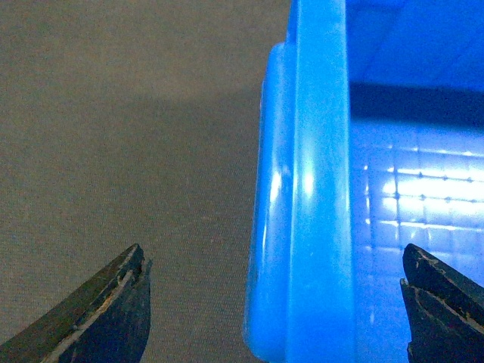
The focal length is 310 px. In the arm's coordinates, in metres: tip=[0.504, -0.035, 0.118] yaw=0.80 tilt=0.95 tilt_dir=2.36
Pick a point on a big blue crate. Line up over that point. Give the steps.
Big blue crate: pixel (386, 181)
Going straight down, the gripper lands at: (276, 256)
Offset right in the image ≈ 0.106 m
Offset up in the image ≈ 0.086 m
Image right, in the arm's axes = (cos(yaw), sin(yaw)) = (cos(0.80), sin(0.80)) = (0.697, 0.717)
Image up, in the arm's axes = (-sin(yaw), cos(yaw)) = (-0.717, 0.697)
Move = offset right · image right + offset up · image up = 0.106 · (0.697, 0.717) + 0.086 · (-0.717, 0.697) = (0.012, 0.136) m
New position = tip + move = (0.504, -0.035) + (0.012, 0.136) = (0.516, 0.101) m
Distance to move = √(0.012² + 0.136²) = 0.137 m
Lined up to begin with (within 0.02 m)? 0.137 ≥ 0.02, so no
